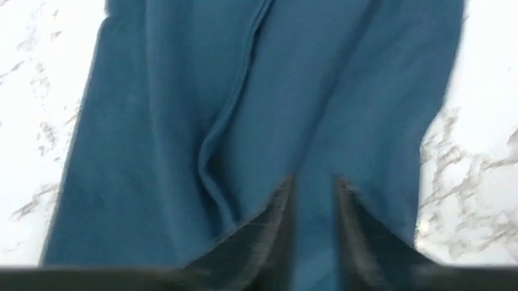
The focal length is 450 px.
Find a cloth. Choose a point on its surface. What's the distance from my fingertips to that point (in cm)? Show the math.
Where the fingertips would meet: pixel (313, 187), depth ≈ 14.9 cm
Cloth: pixel (280, 33), depth ≈ 24.1 cm
Ahead = object depth - fingertip depth = 24.1 - 14.9 = 9.2 cm
Right of the fingertips ≈ -1.9 cm
Down from the fingertips ≈ -7.0 cm
Distance = √(ahead² + right² + down²) = √(9.2² + (-1.9)² + (-7.0)²) = 11.7 cm
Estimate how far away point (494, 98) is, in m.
0.246
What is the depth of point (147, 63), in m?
0.244
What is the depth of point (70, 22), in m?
0.264
